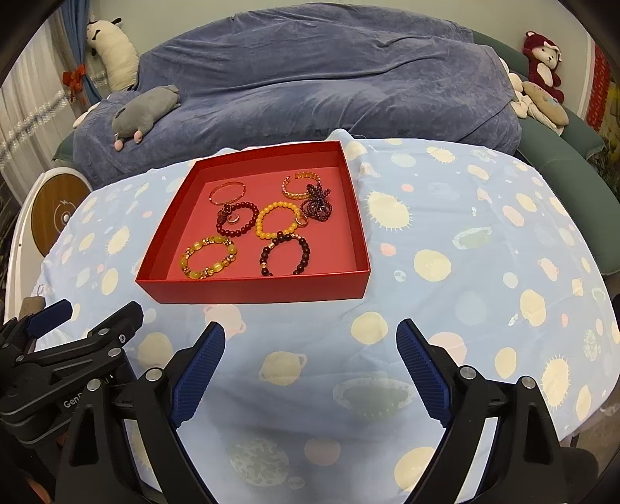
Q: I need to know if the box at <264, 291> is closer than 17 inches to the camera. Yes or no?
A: yes
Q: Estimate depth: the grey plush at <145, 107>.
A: Relative to the camera, the grey plush at <145, 107> sits at a depth of 29.5 inches.
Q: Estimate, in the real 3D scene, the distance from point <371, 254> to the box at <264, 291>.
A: The box at <264, 291> lies at a distance from point <371, 254> of about 4.8 inches.
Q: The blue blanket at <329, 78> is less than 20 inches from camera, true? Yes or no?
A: no
